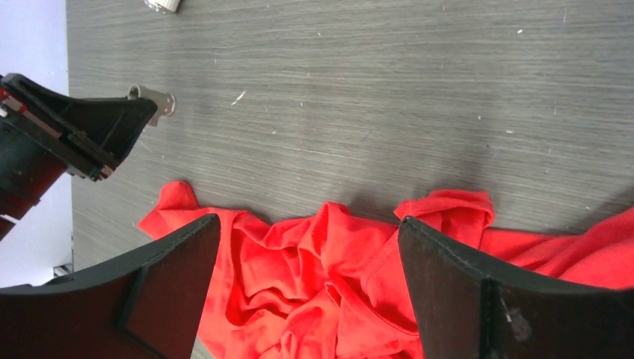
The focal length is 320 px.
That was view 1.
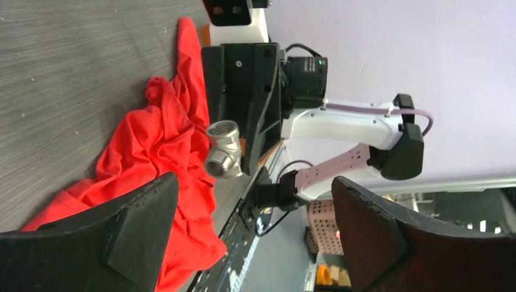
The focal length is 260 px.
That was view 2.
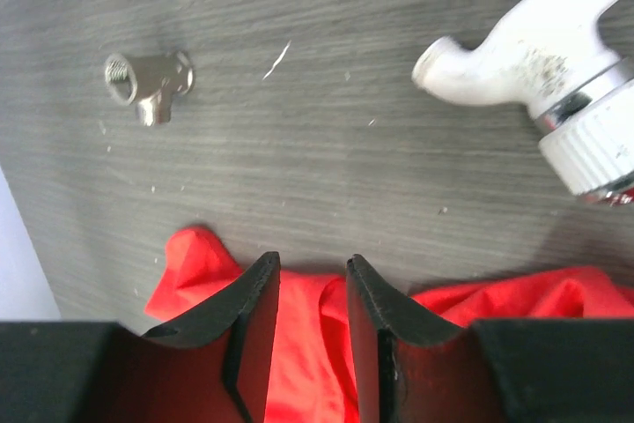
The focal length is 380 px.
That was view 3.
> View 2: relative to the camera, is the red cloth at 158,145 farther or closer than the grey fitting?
farther
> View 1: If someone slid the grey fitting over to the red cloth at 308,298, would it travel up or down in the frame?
down
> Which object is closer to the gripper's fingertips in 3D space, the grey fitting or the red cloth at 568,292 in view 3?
the red cloth
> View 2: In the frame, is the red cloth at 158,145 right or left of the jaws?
left
